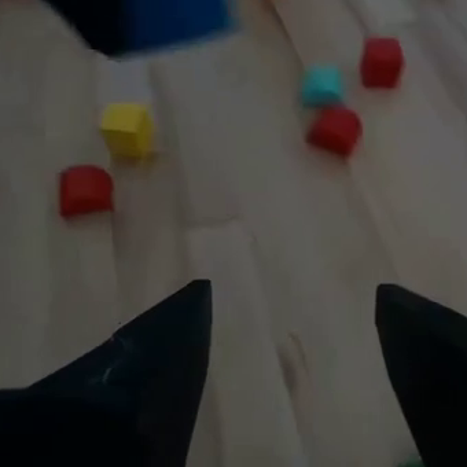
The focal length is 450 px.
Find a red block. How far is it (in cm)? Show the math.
Position in the image: (85, 190)
Endpoints: (58, 193), (113, 186)
Apparent size = √((113 - 58)² + (193 - 186)²) = 55 px
Physical size ≈ 3.8 cm
Depth = focal length × physical size / apparent size = 450 × 3.8 / 55 = 31.1 cm
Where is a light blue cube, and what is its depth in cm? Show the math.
Position in the image: (322, 83)
Endpoints: (301, 86), (342, 86)
Apparent size = 342 - 301 = 41 px
Physical size ≈ 3.5 cm
Depth = focal length × physical size / apparent size = 450 × 3.5 / 41 = 38.4 cm
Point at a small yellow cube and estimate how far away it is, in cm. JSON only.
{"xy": [127, 127], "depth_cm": 33.6}
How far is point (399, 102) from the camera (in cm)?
38.9
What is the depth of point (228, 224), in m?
0.326
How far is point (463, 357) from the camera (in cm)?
7.0
